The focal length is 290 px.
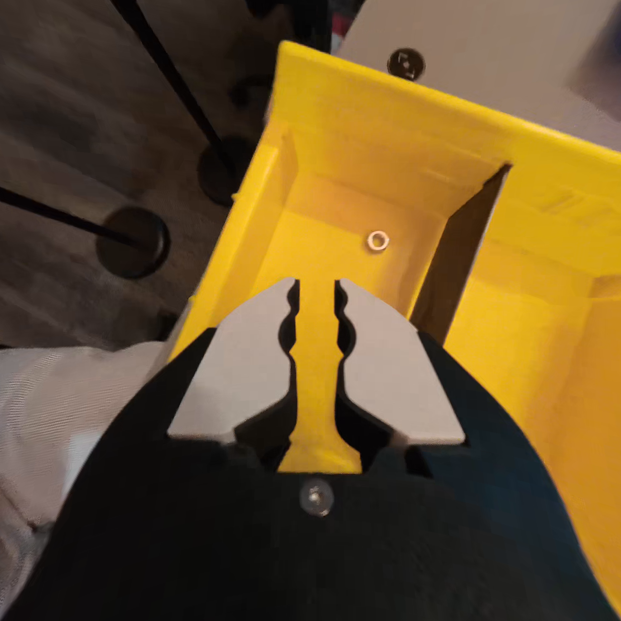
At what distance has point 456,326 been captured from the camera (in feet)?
0.76

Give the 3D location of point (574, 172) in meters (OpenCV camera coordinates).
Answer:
(0.136, -0.072, 0.142)

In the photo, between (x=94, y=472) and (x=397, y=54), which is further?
(x=397, y=54)

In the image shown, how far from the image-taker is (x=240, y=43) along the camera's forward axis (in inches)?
39.01

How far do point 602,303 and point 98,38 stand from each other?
161.0 cm

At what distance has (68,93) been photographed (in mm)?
1018

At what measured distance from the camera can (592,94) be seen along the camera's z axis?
0.807 feet

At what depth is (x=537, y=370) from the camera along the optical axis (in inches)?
8.91

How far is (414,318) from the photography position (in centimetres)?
21.7

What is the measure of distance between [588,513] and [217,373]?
0.835 ft

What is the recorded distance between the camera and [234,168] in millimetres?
941

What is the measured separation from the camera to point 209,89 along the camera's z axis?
993 mm

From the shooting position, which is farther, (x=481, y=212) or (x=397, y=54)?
(x=397, y=54)

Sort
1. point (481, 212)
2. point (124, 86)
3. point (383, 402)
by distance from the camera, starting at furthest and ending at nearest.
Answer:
point (124, 86) > point (481, 212) > point (383, 402)

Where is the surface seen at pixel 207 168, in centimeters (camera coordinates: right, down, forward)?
(-34.6, -47.8, 95.8)

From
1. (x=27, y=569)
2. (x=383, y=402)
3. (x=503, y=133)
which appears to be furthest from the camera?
(x=27, y=569)

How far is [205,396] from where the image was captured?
74 millimetres

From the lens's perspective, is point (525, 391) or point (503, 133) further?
point (525, 391)

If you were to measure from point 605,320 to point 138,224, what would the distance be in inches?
44.87

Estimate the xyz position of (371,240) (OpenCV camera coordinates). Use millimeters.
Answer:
(50, -57, 230)

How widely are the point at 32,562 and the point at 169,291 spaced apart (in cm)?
73.5

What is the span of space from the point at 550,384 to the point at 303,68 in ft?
0.92

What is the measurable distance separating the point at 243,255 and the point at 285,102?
0.10m
